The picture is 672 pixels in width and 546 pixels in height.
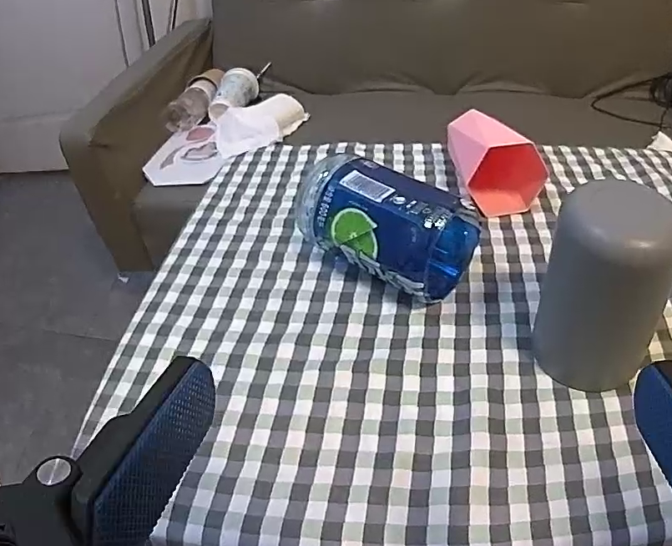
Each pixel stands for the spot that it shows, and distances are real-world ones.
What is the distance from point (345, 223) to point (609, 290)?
0.166 metres

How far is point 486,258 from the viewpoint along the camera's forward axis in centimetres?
35.4

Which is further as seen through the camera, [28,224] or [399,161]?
[28,224]

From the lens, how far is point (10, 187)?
1662 mm

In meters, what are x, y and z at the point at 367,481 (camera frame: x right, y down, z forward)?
(0.012, 0.101, 0.234)

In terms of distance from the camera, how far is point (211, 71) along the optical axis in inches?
44.86

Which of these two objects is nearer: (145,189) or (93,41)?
(145,189)

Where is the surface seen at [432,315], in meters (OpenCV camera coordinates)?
(0.060, 0.027, 0.318)

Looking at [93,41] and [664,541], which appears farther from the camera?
[93,41]

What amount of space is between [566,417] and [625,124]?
0.931 meters

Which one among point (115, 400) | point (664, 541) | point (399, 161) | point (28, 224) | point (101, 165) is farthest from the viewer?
point (28, 224)

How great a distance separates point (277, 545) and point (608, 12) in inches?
48.33

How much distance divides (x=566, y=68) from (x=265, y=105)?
2.289 feet

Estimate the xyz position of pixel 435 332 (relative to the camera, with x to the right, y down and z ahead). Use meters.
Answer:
(0.059, 0.037, 0.305)

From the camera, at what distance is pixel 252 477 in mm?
241

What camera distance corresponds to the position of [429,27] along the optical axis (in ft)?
3.469

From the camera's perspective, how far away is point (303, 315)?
33.0cm

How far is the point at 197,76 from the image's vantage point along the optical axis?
1110 mm

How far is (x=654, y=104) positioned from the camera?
1.004 meters

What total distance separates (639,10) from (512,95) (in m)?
0.393

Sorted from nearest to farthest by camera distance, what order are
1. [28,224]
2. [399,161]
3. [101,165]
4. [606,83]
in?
[399,161]
[101,165]
[606,83]
[28,224]

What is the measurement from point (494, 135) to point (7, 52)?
1754mm

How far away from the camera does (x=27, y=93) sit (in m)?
1.482
